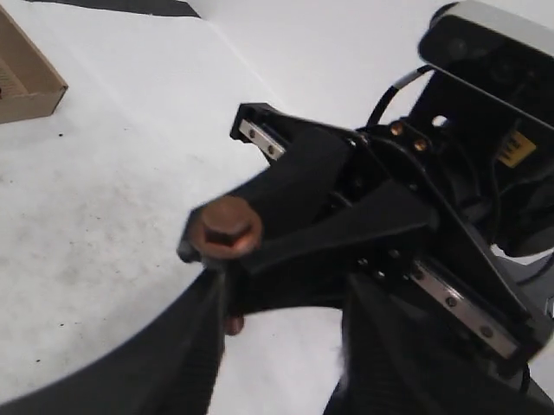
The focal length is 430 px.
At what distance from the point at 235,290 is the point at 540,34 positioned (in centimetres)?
14.2

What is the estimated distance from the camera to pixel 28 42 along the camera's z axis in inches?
16.69

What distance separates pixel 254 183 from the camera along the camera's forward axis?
148 mm

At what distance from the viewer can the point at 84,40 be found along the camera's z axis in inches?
22.35

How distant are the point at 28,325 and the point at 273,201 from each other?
0.247m

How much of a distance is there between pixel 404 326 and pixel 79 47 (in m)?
0.578

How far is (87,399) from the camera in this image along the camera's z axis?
60 mm

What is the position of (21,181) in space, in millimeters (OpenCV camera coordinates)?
(-221, -6, 372)

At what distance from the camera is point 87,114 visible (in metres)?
0.478

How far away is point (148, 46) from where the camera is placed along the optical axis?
2.177ft

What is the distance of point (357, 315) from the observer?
0.101 meters

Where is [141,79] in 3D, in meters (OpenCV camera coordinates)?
(-0.186, -0.150, 0.588)

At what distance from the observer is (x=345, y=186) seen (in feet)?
0.623

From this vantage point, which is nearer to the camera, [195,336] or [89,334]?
[195,336]

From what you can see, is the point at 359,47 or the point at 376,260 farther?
the point at 359,47

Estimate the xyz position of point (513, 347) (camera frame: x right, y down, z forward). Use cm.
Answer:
(8.0, 5.4, 14.6)

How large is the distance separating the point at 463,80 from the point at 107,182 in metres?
0.358

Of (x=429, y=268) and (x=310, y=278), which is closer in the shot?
(x=310, y=278)

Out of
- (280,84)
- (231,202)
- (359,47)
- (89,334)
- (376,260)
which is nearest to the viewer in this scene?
(231,202)

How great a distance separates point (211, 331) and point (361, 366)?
0.036 meters

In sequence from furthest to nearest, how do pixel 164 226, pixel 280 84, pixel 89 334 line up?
pixel 280 84 > pixel 164 226 > pixel 89 334

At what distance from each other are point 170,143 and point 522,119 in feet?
1.411

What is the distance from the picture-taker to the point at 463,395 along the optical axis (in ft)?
0.209
